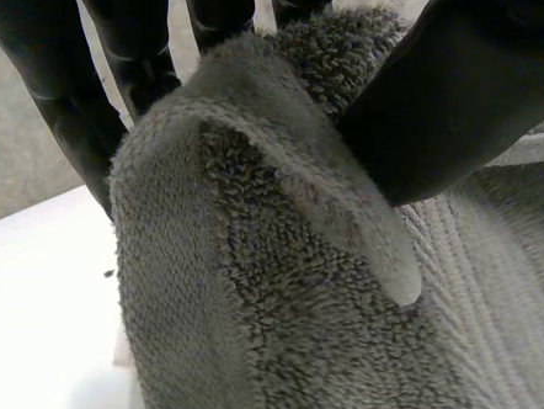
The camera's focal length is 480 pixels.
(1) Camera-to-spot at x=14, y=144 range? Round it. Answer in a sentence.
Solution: From the look of it, the spot at x=14, y=144 is 54 cm from the camera.
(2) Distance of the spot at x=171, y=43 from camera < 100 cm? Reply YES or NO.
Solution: YES
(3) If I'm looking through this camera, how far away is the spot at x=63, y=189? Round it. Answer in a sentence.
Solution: The z-distance from the camera to the spot at x=63, y=189 is 57 cm.
